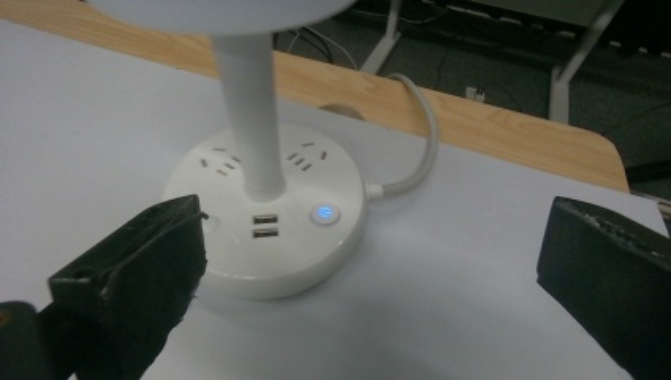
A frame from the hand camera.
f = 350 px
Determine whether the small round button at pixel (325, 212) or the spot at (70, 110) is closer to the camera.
The small round button at pixel (325, 212) is closest.
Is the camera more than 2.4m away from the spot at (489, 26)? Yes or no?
No.
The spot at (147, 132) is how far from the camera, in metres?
0.263m.
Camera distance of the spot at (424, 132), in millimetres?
The depth is 316mm.
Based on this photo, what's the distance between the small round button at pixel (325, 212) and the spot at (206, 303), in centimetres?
Roughly 8.1cm in a straight line.
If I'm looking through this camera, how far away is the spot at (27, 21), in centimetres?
Depth: 38.8cm.
